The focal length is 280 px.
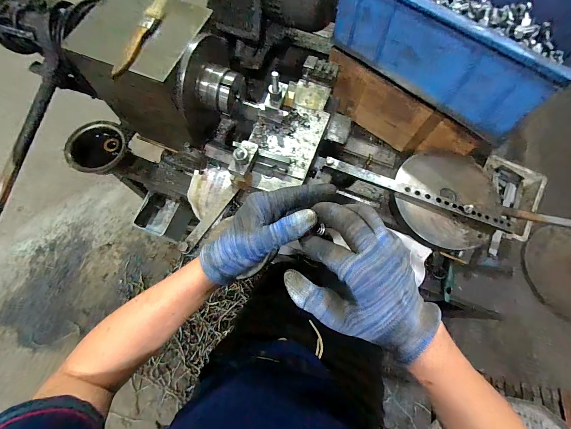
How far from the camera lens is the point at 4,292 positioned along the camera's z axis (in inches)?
50.20

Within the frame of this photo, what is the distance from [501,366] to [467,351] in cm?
13.4

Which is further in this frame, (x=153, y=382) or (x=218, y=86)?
(x=153, y=382)

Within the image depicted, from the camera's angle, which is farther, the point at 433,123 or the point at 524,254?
the point at 524,254

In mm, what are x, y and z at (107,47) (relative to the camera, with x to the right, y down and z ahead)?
(-275, -258, 428)

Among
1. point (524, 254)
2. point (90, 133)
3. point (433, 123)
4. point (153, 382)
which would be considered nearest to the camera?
point (433, 123)

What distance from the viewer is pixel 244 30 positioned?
61.1cm

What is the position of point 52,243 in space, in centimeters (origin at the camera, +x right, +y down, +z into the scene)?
(-115.2, 14.3, 136.4)

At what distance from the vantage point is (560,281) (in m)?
1.290

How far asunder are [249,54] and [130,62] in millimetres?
361

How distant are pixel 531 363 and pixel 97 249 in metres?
1.993

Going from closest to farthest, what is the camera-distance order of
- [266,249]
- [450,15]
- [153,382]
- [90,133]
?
[266,249], [450,15], [90,133], [153,382]

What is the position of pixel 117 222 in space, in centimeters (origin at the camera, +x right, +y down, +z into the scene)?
(-85.5, 3.9, 140.4)

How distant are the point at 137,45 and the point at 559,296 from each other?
1.843m

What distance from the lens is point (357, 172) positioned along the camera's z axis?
50.0cm

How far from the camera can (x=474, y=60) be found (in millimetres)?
430

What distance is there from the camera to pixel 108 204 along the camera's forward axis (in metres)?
1.425

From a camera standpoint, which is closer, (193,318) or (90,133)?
(90,133)

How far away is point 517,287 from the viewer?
4.108ft

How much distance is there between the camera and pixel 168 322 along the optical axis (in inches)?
11.78

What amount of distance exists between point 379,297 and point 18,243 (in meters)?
1.787

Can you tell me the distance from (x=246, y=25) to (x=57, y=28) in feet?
1.126

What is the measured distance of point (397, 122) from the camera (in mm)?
626
